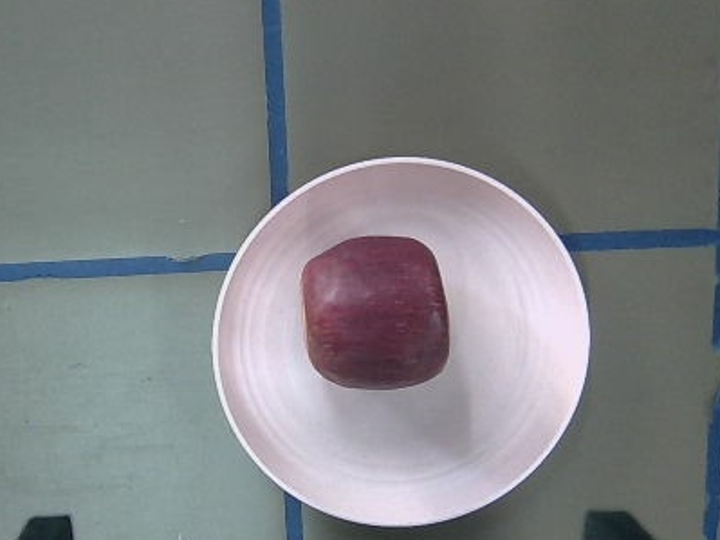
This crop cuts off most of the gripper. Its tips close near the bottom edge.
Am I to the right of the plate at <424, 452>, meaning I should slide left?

Nope

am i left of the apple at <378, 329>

Yep

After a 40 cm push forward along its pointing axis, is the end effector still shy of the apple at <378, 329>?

Nope

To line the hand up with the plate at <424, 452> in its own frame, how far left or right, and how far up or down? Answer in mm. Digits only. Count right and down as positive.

(71, 92)

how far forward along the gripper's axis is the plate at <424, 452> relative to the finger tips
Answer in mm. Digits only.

301

